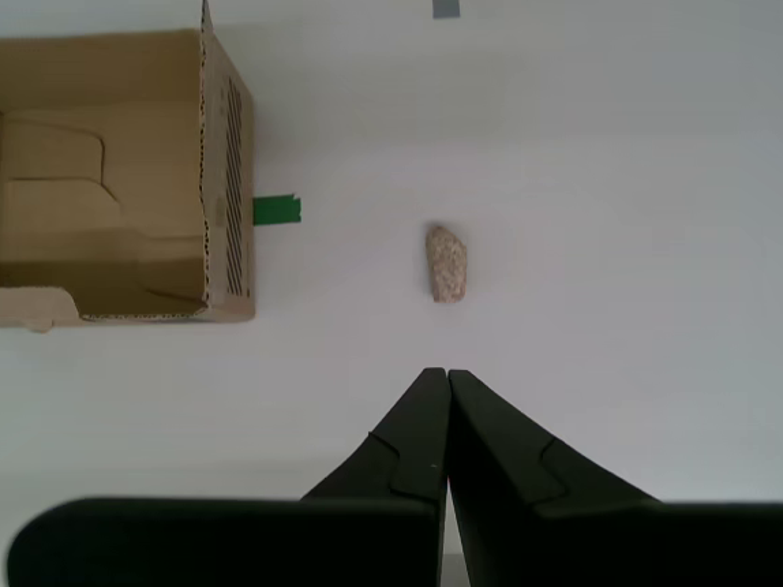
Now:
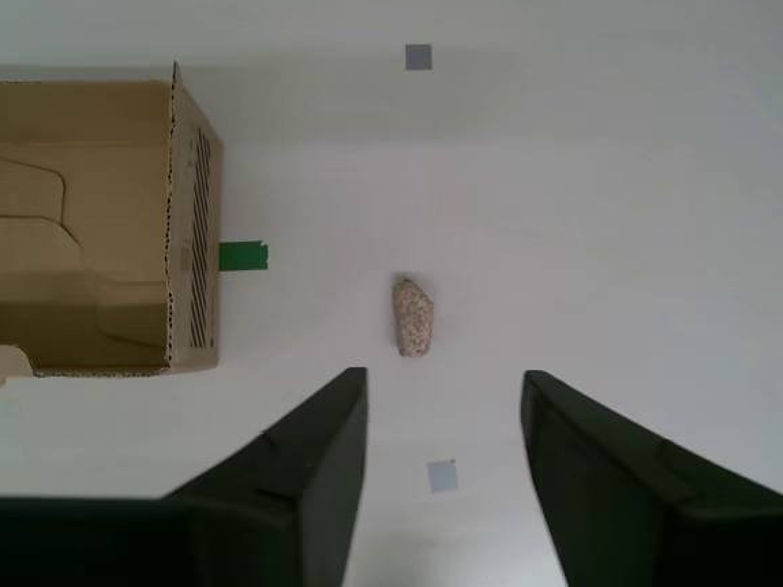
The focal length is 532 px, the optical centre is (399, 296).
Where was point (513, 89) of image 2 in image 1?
[543, 28]
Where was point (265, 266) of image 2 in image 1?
[298, 219]
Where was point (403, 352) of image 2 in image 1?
[437, 298]
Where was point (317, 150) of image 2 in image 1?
[345, 99]
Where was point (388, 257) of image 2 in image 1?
[419, 202]
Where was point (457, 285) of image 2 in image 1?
[491, 228]
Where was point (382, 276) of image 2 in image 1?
[414, 226]
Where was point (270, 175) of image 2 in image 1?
[300, 126]
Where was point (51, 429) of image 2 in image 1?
[98, 379]
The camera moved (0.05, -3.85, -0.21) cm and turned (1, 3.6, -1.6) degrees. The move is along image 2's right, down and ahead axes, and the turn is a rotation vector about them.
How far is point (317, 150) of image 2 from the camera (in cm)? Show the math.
Same point in image 1: (345, 99)
Lens distortion: small
Corrected for the turn = (345, 99) rotated by (-1, -3.6, 1.6) degrees = (317, 106)
Parallax in y = 106 - 150 = -44 px
Pixels from centre = 106 - 296 = -190 px
Depth = (focal length * move down - pixels from centre * move ahead) / parallax = (532 * (-3.85) - (-190) * (-0.21)) / (-44) = (-2048.2 - 39.9) / (-44) = -2088.1 / (-44) = 47.5 cm
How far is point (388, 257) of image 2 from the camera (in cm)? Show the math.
Same point in image 1: (419, 202)
Lens distortion: small
Corrected for the turn = (419, 202) rotated by (-1, -3.6, 1.6) degrees = (388, 212)
Parallax in y = 212 - 257 = -45 px
Pixels from centre = 212 - 296 = -84 px
Depth = (focal length * move down - pixels from centre * move ahead) / parallax = (532 * (-3.85) - (-84) * (-0.21)) / (-45) = (-2048.2 - 17.64) / (-45) = -2065.84 / (-45) = 45.9 cm
